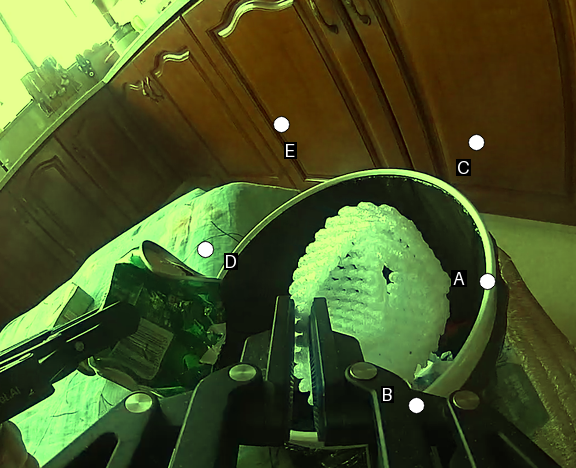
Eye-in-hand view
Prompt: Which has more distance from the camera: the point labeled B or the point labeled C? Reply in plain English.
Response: Looking at the point labeled C and the point labeled B, the one further back is the point labeled C.

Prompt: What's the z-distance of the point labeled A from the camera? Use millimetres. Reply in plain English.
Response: From the viewpoint of this photo, the point labeled A is 142 mm away.

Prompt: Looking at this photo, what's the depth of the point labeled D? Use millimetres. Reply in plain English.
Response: From where the picture was taken, the point labeled D is about 342 mm away.

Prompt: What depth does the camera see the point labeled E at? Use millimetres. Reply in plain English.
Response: From the viewpoint of this photo, the point labeled E is 869 mm away.

